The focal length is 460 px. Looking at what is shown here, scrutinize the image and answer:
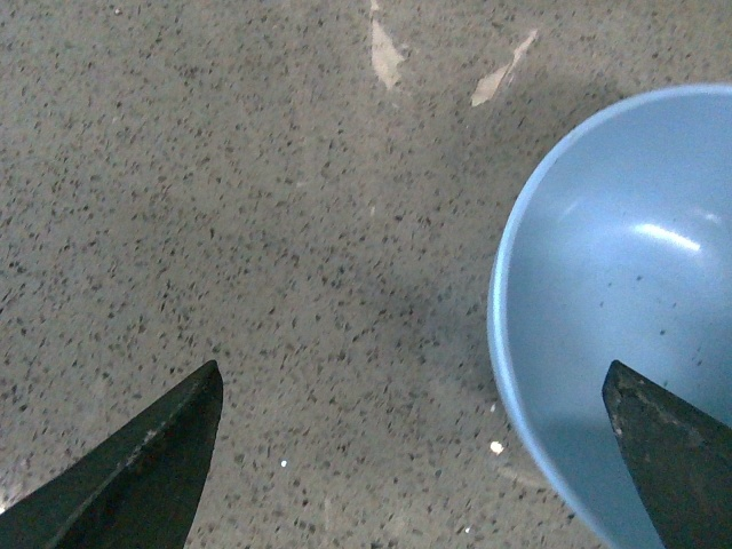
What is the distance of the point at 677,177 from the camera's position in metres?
0.16

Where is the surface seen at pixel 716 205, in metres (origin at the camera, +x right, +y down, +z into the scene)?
(0.130, -0.028, 0.168)

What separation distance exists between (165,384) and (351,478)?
72mm

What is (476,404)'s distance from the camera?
0.16 meters

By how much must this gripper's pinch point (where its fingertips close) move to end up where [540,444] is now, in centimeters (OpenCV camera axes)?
(3.1, 1.6, 0.2)

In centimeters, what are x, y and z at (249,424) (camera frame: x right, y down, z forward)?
(-4.0, 5.0, 15.7)

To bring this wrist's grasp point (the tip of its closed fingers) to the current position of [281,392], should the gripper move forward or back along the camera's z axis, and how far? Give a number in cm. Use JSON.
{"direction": "forward", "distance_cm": 5.8}

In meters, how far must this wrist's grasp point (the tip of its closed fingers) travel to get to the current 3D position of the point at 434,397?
0.07

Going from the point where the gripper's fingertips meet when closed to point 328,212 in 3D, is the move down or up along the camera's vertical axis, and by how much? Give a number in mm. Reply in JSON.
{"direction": "up", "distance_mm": 48}

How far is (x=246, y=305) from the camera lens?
0.545 feet

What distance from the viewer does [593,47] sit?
198mm

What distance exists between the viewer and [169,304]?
0.17 meters

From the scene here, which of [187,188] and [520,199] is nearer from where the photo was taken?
[520,199]

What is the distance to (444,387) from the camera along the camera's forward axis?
16.2 cm

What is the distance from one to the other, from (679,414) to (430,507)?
97 millimetres

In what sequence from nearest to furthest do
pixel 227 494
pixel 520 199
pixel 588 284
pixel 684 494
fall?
pixel 684 494 → pixel 520 199 → pixel 227 494 → pixel 588 284

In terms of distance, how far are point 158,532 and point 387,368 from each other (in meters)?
0.10

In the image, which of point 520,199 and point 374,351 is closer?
point 520,199

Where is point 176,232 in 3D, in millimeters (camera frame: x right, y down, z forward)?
(-71, -18, 171)

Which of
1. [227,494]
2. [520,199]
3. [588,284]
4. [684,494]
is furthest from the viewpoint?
[588,284]

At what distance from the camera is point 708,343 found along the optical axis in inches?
6.68

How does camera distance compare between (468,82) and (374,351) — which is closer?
(374,351)

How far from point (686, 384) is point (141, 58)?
249 millimetres

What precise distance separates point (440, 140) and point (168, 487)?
0.509 ft

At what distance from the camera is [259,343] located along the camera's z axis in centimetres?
16.3

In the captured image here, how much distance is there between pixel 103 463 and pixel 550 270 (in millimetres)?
150

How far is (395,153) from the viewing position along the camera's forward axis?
182mm
